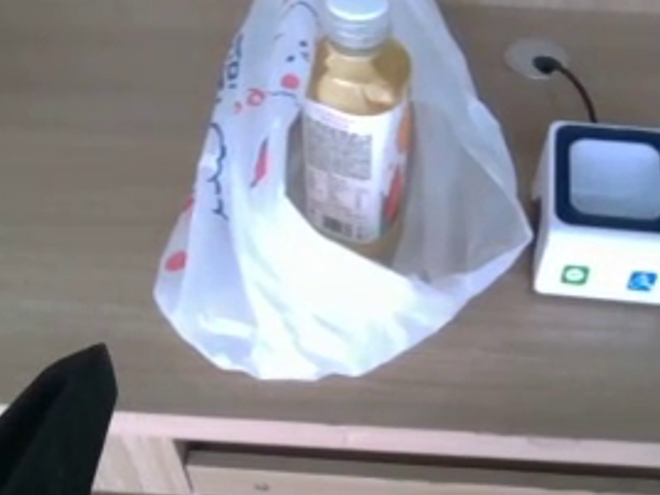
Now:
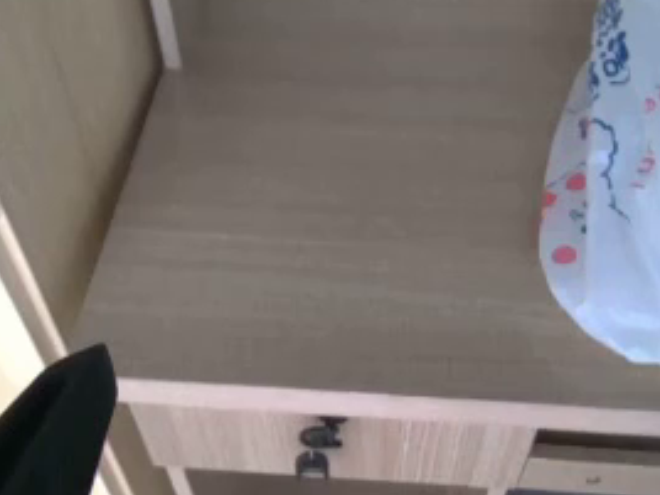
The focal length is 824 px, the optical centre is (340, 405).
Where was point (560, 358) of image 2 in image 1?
[181, 366]
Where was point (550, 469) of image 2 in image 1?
[218, 477]
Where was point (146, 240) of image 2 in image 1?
out of view
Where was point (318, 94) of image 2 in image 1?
[15, 101]
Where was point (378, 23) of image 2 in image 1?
[99, 28]
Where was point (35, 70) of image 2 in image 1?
out of view
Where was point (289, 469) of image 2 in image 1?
out of view
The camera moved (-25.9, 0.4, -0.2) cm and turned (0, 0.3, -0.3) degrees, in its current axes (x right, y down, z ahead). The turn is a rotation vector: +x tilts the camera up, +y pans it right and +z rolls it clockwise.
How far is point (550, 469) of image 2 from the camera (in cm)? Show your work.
Same point in image 1: (218, 477)
Lens distortion: small
With the camera's turn undone = (218, 477) rotated by (0, -0.3, 0.3) degrees = (213, 476)
Shift in x = 213 - 550 = -337 px
Pixels from centre = 213 - 340 = -127 px
Depth = (focal length * move right - pixels from centre * move ahead) / shift = (824 * (-25.9) - (-127) * (-0.2)) / (-337) = (-21341.6 - 25.4) / (-337) = -21367 / (-337) = 63.4 cm
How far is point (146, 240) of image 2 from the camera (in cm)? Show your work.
Same point in image 1: out of view, so can't triangulate
Depth by eye ≈ 59.5 cm
